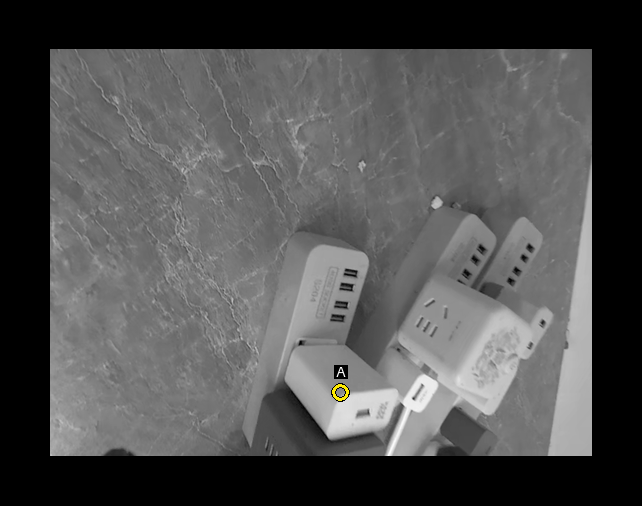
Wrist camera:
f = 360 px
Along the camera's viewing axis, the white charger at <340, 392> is 19.5 centimeters out.
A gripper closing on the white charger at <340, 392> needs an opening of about 4.8 centimeters.
